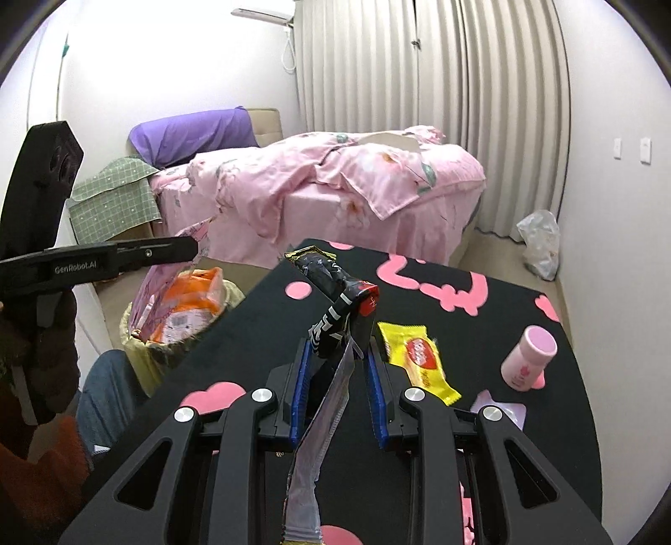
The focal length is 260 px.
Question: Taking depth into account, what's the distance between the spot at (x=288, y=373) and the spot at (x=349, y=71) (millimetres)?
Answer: It's about 2800 mm.

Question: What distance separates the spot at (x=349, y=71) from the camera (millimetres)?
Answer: About 1929 mm.

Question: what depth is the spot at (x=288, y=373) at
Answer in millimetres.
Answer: Approximately 92 mm.

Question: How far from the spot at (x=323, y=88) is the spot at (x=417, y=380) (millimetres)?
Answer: approx 2879 mm

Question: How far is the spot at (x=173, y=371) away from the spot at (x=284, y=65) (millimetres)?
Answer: 3189 mm

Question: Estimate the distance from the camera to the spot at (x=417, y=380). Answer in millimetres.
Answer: Around 251 mm.

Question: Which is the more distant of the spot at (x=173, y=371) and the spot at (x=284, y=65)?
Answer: That would be the spot at (x=284, y=65).

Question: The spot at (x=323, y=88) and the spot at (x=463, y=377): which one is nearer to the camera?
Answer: The spot at (x=463, y=377), by the look of it.

